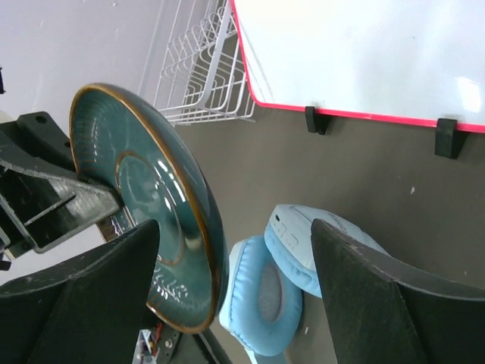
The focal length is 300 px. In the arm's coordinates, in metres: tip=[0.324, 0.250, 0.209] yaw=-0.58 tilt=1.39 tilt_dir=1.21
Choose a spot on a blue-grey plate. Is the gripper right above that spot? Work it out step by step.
Blue-grey plate: at (125, 145)
Spot straight below the gripper: (234, 224)
Gap right in the picture ≈ -0.038 m
Gap up in the picture ≈ 0.045 m
Picture right, in the arm's axes = (cos(yaw), sin(yaw)) = (cos(-0.58), sin(-0.58)) = (0.836, -0.548)
Picture up, in the arm's axes = (-sin(yaw), cos(yaw)) = (0.548, 0.836)
Move = gap right × picture right + gap up × picture up = -0.038 × (0.836, -0.548) + 0.045 × (0.548, 0.836) = (-0.007, 0.058) m
New position = tip + move = (0.324, 0.250) + (-0.007, 0.058) = (0.317, 0.308) m
Length of the move = √((-0.007)² + 0.058²) = 0.058 m
Lined up (within 0.02 m)? 0.058 ≥ 0.02, so no
